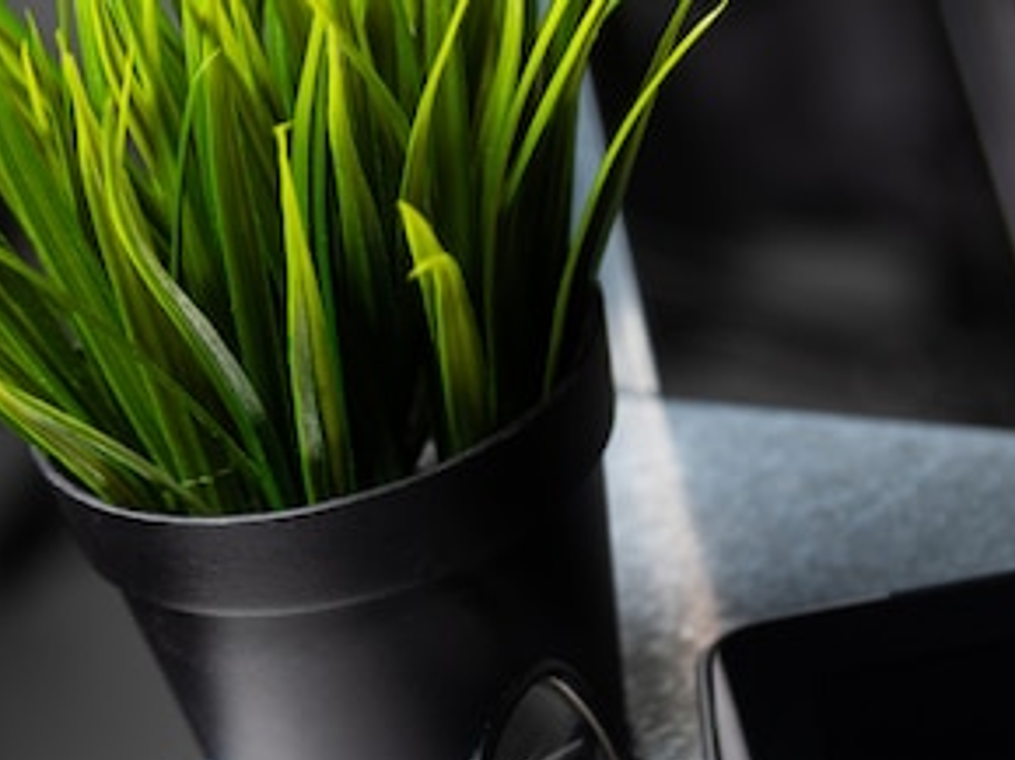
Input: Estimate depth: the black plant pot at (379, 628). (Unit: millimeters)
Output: around 611 mm
